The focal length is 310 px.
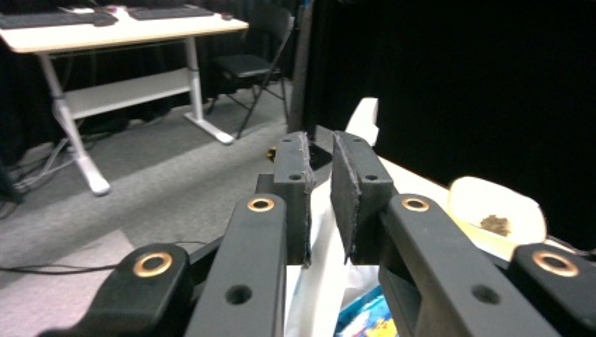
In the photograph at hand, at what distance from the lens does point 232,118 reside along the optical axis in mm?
2335

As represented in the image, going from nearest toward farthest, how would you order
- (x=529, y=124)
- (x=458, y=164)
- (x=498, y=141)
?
(x=529, y=124) < (x=498, y=141) < (x=458, y=164)

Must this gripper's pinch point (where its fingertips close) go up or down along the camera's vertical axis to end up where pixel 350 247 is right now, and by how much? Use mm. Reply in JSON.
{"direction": "down", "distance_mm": 21}

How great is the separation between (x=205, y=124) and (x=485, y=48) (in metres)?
1.769

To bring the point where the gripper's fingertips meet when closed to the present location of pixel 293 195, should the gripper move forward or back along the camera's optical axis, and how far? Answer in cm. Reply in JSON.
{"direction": "back", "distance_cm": 2.8}

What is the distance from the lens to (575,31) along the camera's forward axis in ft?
2.349

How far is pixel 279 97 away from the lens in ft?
8.747

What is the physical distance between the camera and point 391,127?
1.221 metres

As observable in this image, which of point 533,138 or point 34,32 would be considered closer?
point 533,138

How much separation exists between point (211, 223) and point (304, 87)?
2.655 feet

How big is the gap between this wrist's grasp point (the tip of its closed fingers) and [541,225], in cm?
52.2

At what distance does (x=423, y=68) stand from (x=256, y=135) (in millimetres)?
1339

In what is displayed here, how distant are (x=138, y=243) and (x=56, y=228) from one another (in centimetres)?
38.8

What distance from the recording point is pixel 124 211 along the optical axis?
1.469 m

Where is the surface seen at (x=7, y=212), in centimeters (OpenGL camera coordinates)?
(-134.3, -20.3, -140.2)

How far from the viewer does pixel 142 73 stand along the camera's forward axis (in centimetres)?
197.4

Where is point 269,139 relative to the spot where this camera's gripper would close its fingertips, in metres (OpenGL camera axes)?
(-0.212, 0.205, -2.022)

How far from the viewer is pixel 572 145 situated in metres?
0.773

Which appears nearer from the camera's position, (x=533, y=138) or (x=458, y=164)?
(x=533, y=138)

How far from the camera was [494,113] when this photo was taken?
0.902 m

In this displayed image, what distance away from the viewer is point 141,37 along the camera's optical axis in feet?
4.240

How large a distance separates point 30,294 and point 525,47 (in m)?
1.787

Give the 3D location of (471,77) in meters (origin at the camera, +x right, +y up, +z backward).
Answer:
(0.531, 0.278, -0.927)

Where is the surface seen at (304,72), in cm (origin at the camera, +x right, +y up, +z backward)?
(3.0, 47.3, -149.6)

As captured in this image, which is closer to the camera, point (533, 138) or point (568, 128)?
point (568, 128)

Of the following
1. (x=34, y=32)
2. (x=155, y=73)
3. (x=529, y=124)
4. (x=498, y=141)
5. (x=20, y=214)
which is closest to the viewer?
(x=529, y=124)

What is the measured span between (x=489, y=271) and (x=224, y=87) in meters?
2.607
